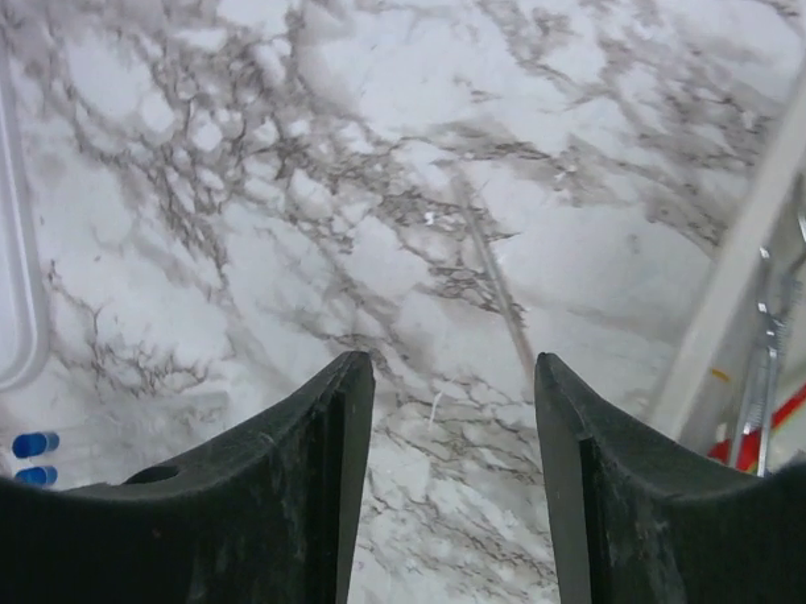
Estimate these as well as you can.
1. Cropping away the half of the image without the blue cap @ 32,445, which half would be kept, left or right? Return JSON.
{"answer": "left"}
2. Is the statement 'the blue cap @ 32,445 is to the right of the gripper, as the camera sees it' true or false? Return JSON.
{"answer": "false"}
